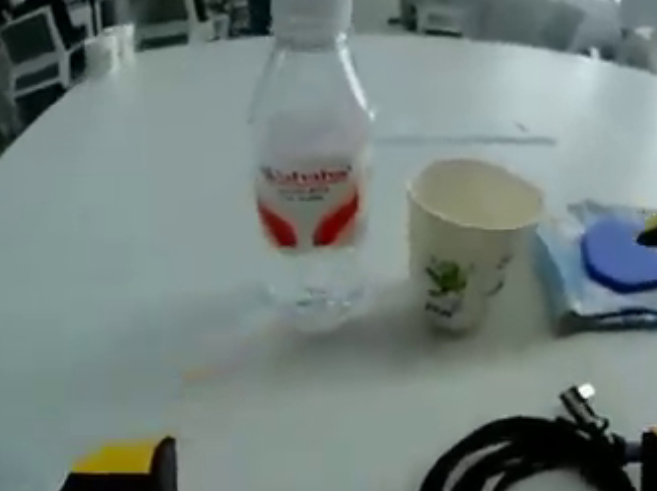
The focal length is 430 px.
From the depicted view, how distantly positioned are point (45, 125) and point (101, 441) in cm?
56.4

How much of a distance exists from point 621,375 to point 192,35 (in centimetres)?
257.3

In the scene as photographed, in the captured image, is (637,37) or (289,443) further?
(637,37)

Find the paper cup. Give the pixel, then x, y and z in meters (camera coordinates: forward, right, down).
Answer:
[474,244], at (0.188, 0.067, -0.001)

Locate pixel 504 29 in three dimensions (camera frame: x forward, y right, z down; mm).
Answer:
(1369, 634, -832)

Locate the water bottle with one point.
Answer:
(311,176)

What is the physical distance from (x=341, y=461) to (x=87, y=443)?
0.134 meters

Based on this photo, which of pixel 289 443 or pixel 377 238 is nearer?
pixel 289 443

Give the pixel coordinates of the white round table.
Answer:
[13,286]

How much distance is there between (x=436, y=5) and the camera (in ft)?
8.485

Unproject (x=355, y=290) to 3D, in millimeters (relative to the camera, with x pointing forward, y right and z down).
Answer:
(238, 15, 25)

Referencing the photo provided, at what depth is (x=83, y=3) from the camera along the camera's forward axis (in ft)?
8.193

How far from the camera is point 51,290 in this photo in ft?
0.879

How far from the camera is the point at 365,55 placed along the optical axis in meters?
0.735

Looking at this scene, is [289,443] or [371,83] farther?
[371,83]

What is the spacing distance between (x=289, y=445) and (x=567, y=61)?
1065mm

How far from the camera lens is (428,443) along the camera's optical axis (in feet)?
0.601

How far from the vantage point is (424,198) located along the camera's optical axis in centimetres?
22.3

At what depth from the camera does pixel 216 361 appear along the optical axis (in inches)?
8.86

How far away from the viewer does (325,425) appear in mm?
194

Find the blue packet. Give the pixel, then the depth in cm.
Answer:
[635,262], 26.2 cm
